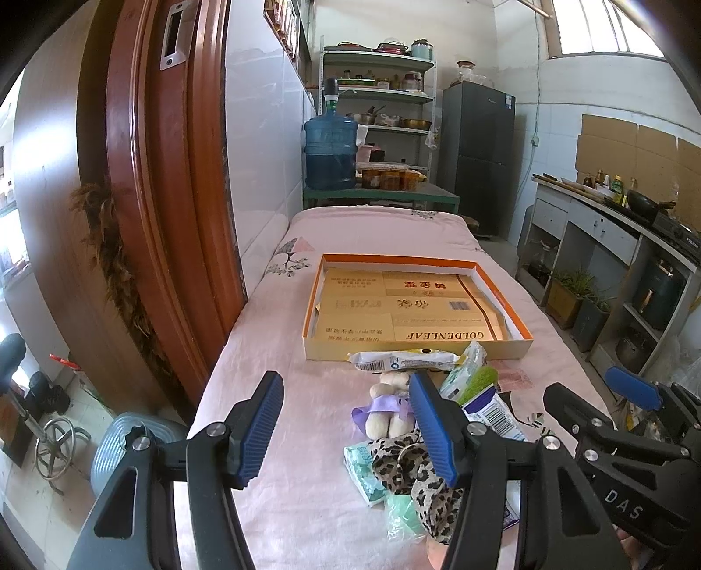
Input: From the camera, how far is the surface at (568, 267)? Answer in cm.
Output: 119.1 cm, roughly.
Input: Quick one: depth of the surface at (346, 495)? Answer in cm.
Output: Looks like 18.1 cm.
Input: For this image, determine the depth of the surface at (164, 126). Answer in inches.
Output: The camera is 7.7 in from the surface at (164, 126).
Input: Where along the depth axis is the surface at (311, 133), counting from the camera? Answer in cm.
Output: I'd estimate 109.7 cm.
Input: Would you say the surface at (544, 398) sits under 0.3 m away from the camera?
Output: yes
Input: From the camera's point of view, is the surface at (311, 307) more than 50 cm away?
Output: no
